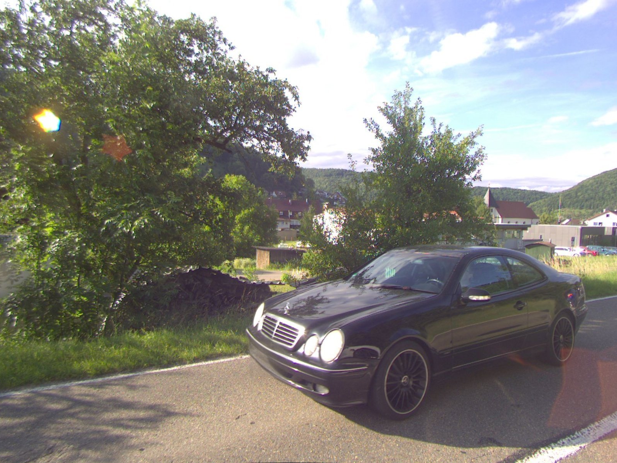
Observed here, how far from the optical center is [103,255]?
643cm

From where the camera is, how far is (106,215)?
5.85 m

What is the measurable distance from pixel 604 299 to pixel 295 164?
8550 millimetres

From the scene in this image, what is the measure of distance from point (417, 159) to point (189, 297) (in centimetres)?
660

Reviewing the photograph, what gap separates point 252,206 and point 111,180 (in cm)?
3088

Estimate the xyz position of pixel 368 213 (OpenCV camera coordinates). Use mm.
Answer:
(1565, -446, 10019)

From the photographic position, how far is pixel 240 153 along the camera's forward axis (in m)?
10.3

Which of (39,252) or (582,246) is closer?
(39,252)

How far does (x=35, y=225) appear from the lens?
21.5 feet

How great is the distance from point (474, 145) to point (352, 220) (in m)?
3.20

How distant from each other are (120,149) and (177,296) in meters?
2.70

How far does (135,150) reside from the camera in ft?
17.7

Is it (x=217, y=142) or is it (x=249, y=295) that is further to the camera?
(x=217, y=142)

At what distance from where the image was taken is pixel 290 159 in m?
11.6

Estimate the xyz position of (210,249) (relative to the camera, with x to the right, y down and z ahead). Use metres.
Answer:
(-2.49, 0.45, 9.56)

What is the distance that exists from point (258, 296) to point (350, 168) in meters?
3.89

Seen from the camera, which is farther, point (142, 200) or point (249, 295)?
point (249, 295)

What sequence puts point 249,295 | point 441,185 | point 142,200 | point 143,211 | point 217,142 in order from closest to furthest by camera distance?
point 143,211 → point 142,200 → point 249,295 → point 217,142 → point 441,185

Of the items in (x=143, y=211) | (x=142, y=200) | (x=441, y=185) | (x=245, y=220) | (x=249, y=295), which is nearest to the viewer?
(x=143, y=211)

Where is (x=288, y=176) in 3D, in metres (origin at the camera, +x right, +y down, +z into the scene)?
(-0.62, -1.60, 11.47)

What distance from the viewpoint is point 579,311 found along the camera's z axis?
16.5 ft

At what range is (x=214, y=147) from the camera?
10.3 metres

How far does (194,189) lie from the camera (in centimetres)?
652
